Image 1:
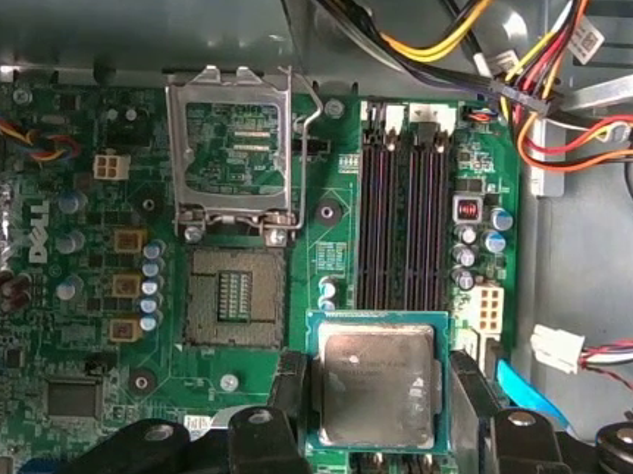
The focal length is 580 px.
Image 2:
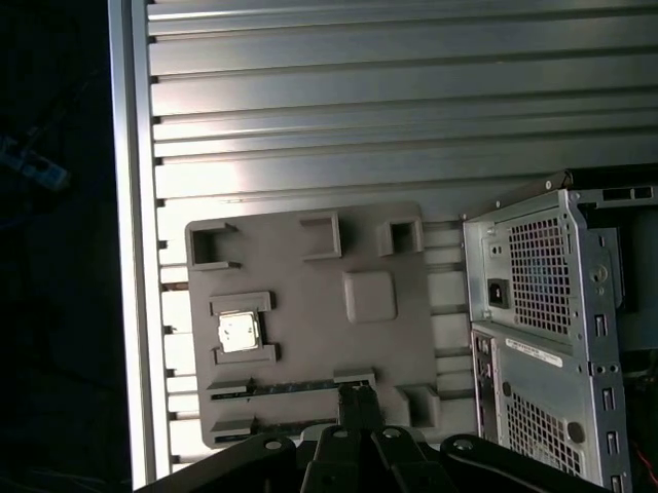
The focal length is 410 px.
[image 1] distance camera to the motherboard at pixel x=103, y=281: 24.1 centimetres
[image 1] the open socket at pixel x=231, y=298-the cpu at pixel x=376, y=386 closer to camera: the cpu
